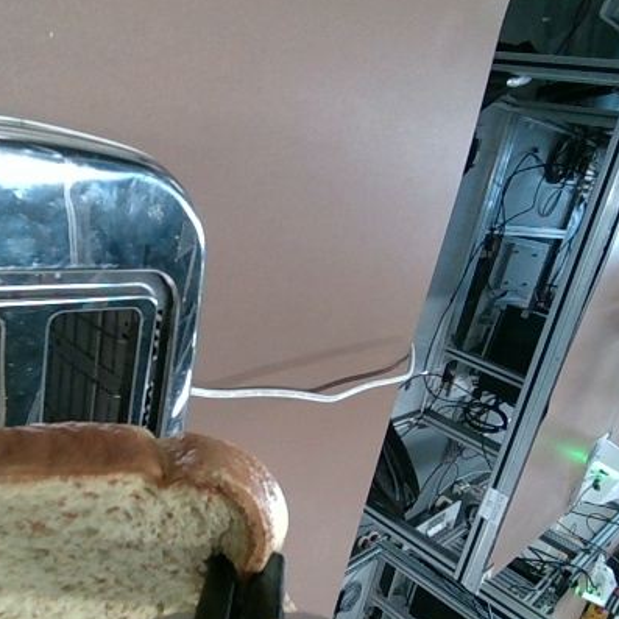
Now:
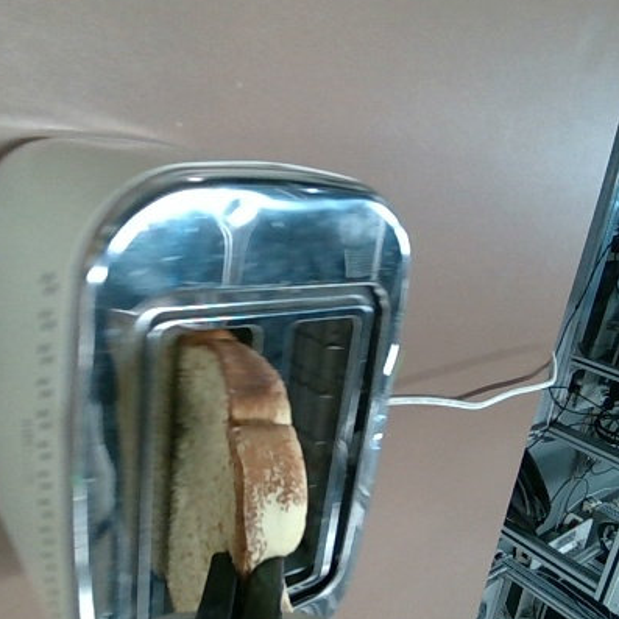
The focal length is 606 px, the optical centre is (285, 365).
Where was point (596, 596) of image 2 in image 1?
[455, 575]
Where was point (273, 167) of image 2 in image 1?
[21, 125]
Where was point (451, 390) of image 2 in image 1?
[307, 382]
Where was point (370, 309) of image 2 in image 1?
[159, 300]
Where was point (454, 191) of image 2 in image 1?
[308, 176]
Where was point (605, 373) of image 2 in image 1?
[475, 364]
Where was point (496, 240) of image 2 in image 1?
[353, 231]
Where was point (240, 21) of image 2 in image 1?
out of view
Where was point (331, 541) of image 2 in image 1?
hidden
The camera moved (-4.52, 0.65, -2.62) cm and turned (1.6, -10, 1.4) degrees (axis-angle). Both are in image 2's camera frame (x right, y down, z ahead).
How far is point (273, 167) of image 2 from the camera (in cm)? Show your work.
Same point in image 1: (21, 125)
Lens distortion: small
Without the rotation = (21, 125) rotated by (-1.6, 10, -1.4) degrees = (136, 162)
Parallax in x = 136 - 273 = -137 px
Pixels from centre = 136 - 285 = -149 px
Depth = (focal length * move right - pixels from centre * move ahead) / parallax = (606 * (-4.52) - (-149) * (-2.62)) / (-137) = (-2739.12 - 390.38) / (-137) = -3129.5 / (-137) = 22.8 cm
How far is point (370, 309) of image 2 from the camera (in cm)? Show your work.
Same point in image 1: (159, 300)
Lens distortion: small
Without the rotation = (159, 300) rotated by (-1.6, 10, -1.4) degrees = (265, 320)
Parallax in x = 265 - 370 = -105 px
Pixels from centre = 265 - 285 = -20 px
Depth = (focal length * move right - pixels from centre * move ahead) / parallax = (606 * (-4.52) - (-20) * (-2.62)) / (-105) = (-2739.12 - 52.4) / (-105) = -2791.52 / (-105) = 26.6 cm
